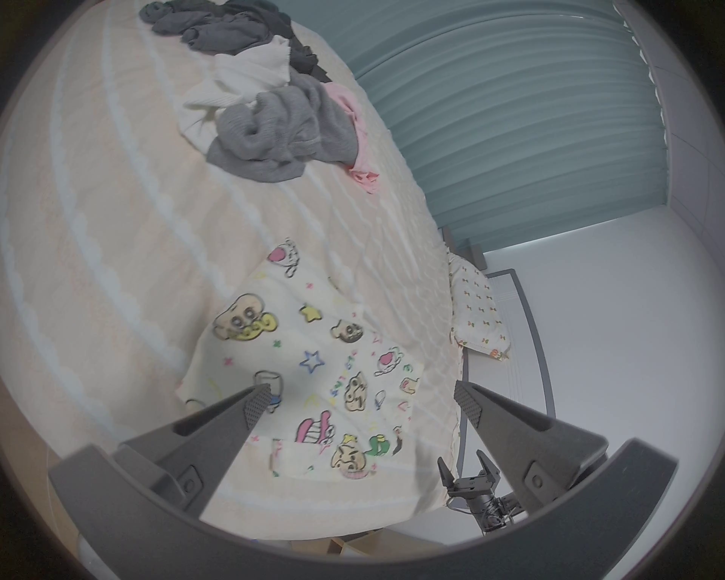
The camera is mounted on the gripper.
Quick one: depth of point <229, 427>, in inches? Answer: I'd estimate 2.1 in.
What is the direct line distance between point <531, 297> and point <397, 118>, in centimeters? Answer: About 147.9 cm apart.
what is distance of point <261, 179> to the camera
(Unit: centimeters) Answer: Roughly 21.1 cm from the viewpoint.
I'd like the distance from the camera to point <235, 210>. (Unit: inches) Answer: It's 7.1 in away.
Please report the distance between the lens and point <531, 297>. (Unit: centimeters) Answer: Its depth is about 103.4 cm.
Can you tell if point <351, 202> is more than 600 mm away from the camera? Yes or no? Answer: No
